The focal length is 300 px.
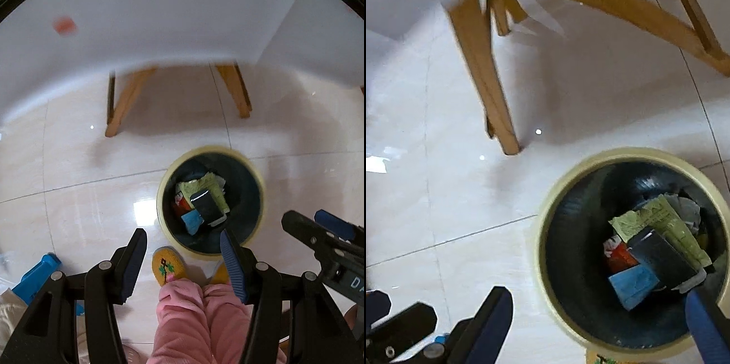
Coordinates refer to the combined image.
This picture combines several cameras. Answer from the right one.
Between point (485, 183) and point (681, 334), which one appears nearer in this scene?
point (681, 334)

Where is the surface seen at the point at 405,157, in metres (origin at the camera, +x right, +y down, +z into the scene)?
(-0.512, -0.097, 0.971)

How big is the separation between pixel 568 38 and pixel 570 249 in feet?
1.719

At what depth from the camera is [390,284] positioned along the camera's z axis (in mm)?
958

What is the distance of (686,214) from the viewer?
0.439m

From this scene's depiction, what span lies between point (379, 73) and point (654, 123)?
53.98 inches

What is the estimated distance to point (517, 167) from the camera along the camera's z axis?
2.287ft

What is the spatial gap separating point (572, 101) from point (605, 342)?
19.73 inches

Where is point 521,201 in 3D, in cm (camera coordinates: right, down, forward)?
(-6.2, 4.5, 67.9)

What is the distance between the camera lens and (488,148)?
0.755 metres

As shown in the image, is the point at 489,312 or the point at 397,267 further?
the point at 397,267

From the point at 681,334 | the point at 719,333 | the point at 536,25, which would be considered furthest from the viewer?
the point at 536,25

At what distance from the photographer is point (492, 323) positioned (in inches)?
3.66

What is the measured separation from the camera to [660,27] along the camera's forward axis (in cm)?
33.6

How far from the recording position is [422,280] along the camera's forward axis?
0.850 m

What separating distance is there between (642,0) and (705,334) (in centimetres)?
35.7

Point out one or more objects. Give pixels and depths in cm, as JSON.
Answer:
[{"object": "round trash bin", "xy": [727, 218], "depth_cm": 25.2}]

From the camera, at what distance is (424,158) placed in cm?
90.2
